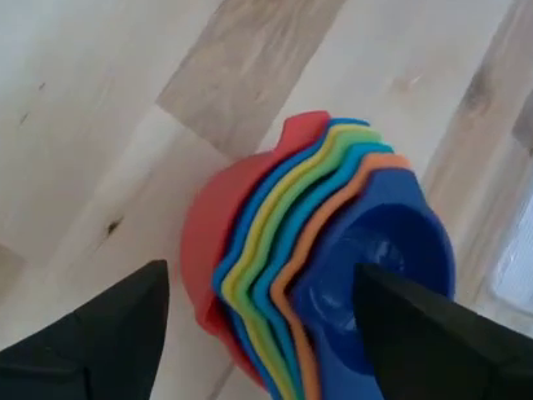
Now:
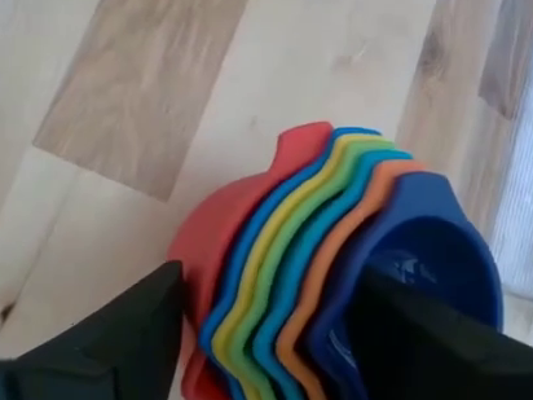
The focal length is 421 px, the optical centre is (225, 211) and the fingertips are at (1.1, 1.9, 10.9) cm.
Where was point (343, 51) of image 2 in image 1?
[402, 75]
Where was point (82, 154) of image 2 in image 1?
[188, 117]
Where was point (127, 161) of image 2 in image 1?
[220, 129]
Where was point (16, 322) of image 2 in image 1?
[117, 237]
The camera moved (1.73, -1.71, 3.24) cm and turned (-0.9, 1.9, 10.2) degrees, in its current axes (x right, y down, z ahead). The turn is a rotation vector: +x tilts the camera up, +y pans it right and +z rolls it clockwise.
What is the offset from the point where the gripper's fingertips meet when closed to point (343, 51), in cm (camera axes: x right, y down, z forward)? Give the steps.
Same point in image 1: (402, 75)
Lens distortion: small
With the camera's turn undone = (402, 75) rotated by (0.9, -1.9, -10.2) degrees = (360, 42)
Shift in x = 360 - 343 = 17 px
Pixels from centre = 360 - 225 = 135 px
Depth = (focal length * move right - pixels from centre * move ahead) / shift = (421 * 1.73 - 135 * 3.24) / 17 = (728.33 - 437.4) / 17 = 290.93 / 17 = 17.1 cm
Right of the camera = (x - centre x) * depth / focal length = (343 - 225) * 17.1 / 421 = 4.8 cm
Down from the camera = (y - centre y) * depth / focal length = (51 - 211) * 17.1 / 421 = -6.5 cm
Offset = (right, down, depth) - fingertips = (4.8, -6.5, 17.1) - (1.1, 1.9, 10.9) = (3.7, -8.4, 6.2) cm
Between the fingers? no
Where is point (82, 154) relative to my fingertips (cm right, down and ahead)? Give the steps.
Same point in image 1: (188, 117)
Lens distortion: small
With the camera's turn undone = (188, 117) rotated by (0.9, -1.9, -10.2) degrees = (157, 119)
Shift in x = 157 - 82 = 75 px
Pixels from centre = 157 - 225 = -68 px
Depth = (focal length * move right - pixels from centre * move ahead) / shift = (421 * 1.73 - (-68) * 3.24) / 75 = (728.33 - (-220.32)) / 75 = 948.65 / 75 = 12.6 cm
Right of the camera = (x - centre x) * depth / focal length = (82 - 225) * 12.6 / 421 = -4.3 cm
Down from the camera = (y - centre y) * depth / focal length = (154 - 211) * 12.6 / 421 = -1.7 cm
Offset = (right, down, depth) - fingertips = (-4.3, -1.7, 12.6) - (1.1, 1.9, 10.9) = (-5.4, -3.6, 1.7) cm
Between the fingers? no
